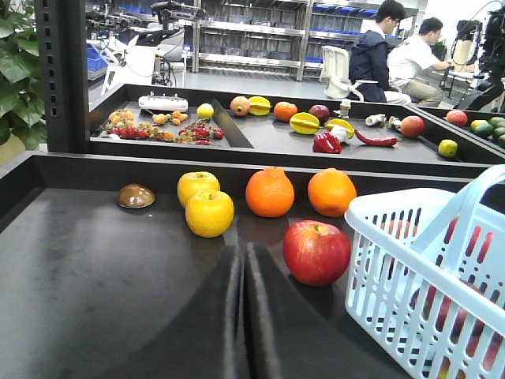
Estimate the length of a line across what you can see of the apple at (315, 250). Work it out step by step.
Actual size ≈ 9.2 cm
Opposite edges: (310, 285), (321, 222)
Size in pixels = √((321 - 310)² + (285 - 222)²) = 64 px
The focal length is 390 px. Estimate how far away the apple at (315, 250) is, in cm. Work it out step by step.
Depth = focal length × actual size / size in pixels = 390 × 9.2 / 64 = 56.1 cm
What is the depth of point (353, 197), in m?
0.773
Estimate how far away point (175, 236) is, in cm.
66.7
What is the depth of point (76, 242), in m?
0.615
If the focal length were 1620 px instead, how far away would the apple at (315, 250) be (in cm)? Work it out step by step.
Depth = focal length × actual size / size in pixels = 1620 × 9.2 / 64 = 232.9 cm
